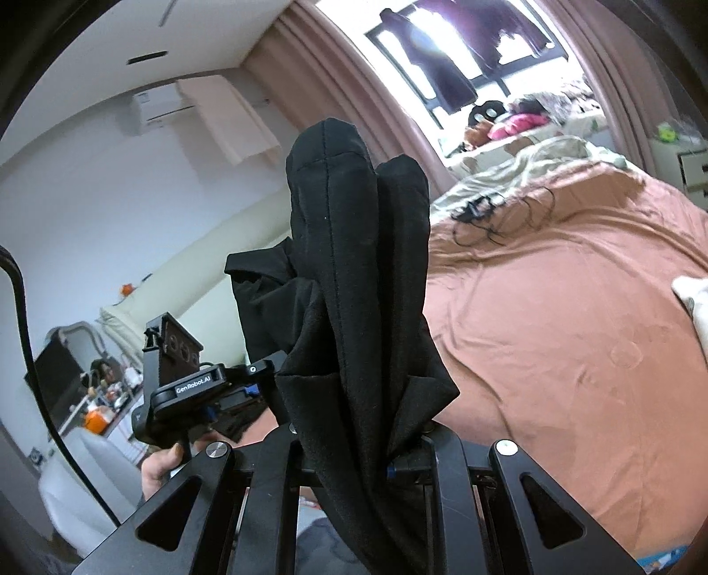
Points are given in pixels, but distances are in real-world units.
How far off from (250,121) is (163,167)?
0.647 metres

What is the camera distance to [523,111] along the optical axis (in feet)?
3.805

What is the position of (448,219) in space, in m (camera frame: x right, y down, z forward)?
(0.354, -0.337, 0.996)

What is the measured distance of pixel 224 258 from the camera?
1338 millimetres

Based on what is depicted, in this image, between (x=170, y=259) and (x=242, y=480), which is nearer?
(x=242, y=480)

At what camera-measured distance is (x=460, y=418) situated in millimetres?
390

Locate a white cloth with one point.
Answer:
[695, 301]

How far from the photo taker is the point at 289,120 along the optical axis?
1.696 metres

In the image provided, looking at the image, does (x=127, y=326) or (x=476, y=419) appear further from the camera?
(x=127, y=326)

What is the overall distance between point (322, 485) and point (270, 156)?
2.047 meters

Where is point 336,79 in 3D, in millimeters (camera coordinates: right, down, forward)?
(-142, -1464, 1320)

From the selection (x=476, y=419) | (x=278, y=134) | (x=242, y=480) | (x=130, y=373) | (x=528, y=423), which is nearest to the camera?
(x=242, y=480)

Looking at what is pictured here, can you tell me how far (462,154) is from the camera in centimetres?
152.8

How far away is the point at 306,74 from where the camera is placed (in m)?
1.361

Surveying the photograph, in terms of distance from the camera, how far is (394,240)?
90mm

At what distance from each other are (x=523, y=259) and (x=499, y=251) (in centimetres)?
9.7

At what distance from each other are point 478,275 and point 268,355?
25.24 inches

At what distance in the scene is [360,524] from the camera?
0.072m
